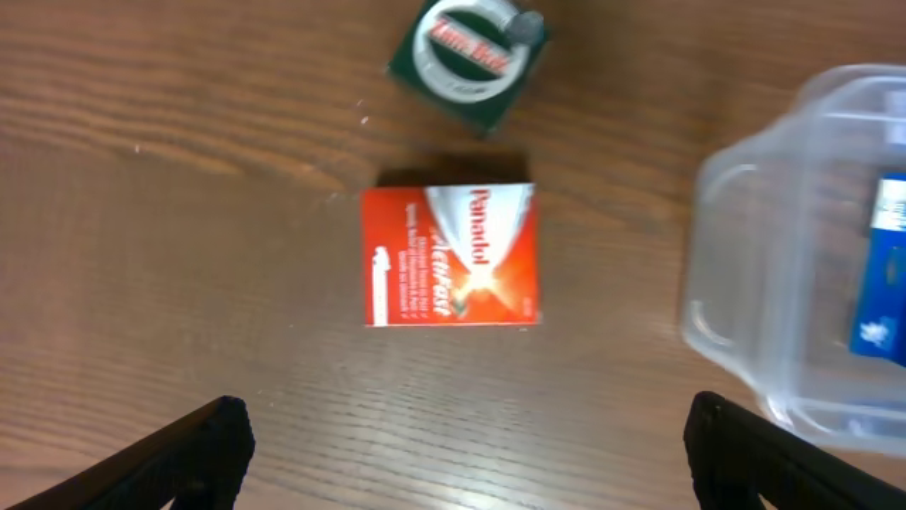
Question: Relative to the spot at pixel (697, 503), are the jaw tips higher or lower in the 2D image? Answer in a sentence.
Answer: The jaw tips are higher in the 2D image.

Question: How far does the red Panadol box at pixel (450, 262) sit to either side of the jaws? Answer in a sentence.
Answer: The off-center distance of the red Panadol box at pixel (450, 262) from the gripper centerline is 0.002 meters to the left.

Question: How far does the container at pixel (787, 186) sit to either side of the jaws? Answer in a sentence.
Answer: The off-center distance of the container at pixel (787, 186) from the gripper centerline is 0.182 meters to the right.

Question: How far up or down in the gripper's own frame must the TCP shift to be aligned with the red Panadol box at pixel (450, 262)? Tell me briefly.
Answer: Move 0.031 meters down.

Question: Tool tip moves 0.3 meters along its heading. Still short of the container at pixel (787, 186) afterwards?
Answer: No.

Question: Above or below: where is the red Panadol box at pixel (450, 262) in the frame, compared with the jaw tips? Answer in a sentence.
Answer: In the frame, the red Panadol box at pixel (450, 262) is above the jaw tips.

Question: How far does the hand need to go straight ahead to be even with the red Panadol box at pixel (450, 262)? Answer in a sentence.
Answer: The forward offset of the red Panadol box at pixel (450, 262) from the gripper's fingertips along the approach axis is 0.133 meters.

